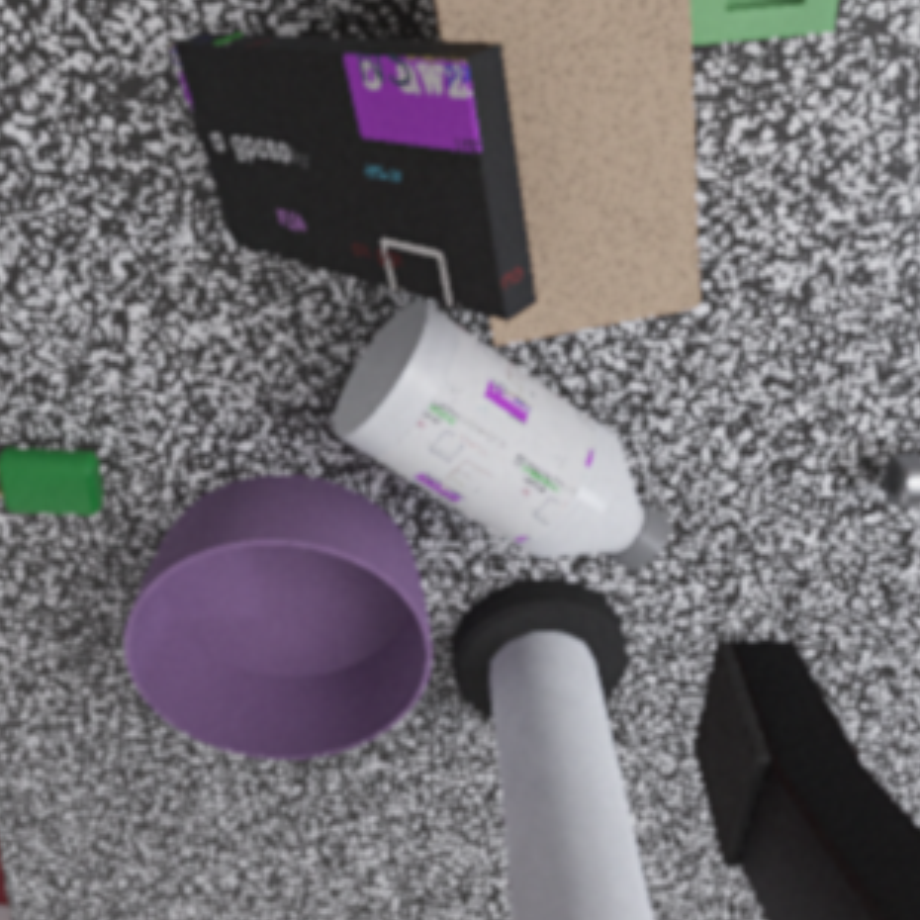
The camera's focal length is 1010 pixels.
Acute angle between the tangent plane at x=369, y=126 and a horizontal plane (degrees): 48 deg
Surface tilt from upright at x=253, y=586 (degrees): 90 deg
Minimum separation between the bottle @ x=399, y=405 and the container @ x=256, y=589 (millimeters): 36 millimetres
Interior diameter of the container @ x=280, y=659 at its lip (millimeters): 131 millimetres
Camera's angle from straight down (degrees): 34 deg
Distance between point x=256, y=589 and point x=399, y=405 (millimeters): 162 millimetres
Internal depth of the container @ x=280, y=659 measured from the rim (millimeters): 50 millimetres
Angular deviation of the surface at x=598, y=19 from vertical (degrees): 90 deg
